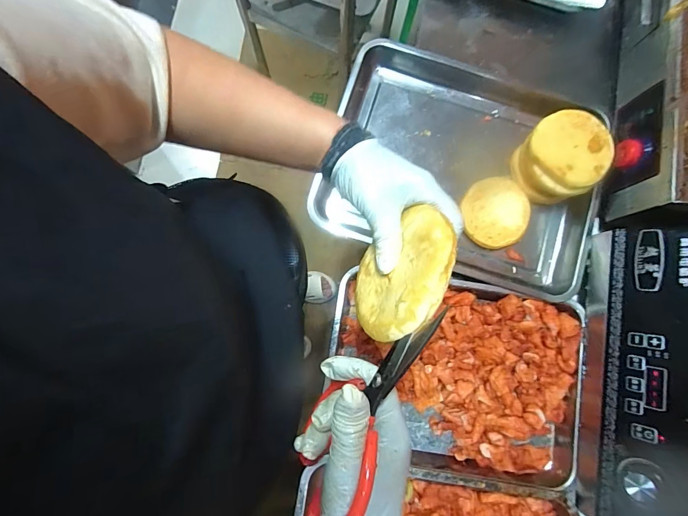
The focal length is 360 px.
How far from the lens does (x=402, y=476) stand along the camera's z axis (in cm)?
24.8

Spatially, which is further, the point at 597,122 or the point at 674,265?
the point at 597,122

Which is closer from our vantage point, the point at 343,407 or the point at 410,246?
the point at 343,407

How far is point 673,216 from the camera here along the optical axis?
472 mm

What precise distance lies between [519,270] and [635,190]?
0.649 feet

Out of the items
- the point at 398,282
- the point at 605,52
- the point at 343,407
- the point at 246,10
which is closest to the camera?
the point at 343,407

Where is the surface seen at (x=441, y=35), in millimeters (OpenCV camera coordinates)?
(183, -414, 671)

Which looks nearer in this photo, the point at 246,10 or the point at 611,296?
the point at 611,296

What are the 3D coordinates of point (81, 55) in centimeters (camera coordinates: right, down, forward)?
(-16.3, -12.6, 22.3)

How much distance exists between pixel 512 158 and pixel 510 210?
3.50 inches

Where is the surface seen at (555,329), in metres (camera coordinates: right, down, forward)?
(0.323, 0.110, 0.549)

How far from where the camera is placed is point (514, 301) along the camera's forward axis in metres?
0.546

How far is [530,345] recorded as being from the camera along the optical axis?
0.546 m

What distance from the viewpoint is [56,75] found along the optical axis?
0.686ft

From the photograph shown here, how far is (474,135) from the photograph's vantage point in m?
0.638

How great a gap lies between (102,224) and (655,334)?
2.009 feet

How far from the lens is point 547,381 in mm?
534

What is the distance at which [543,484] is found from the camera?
0.513 m

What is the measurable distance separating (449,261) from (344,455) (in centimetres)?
14.7

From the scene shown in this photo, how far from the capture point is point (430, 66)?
61.8 centimetres

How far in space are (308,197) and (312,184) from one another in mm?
21

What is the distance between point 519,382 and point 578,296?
166mm

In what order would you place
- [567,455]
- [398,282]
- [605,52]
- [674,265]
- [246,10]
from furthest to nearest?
[246,10]
[605,52]
[567,455]
[674,265]
[398,282]
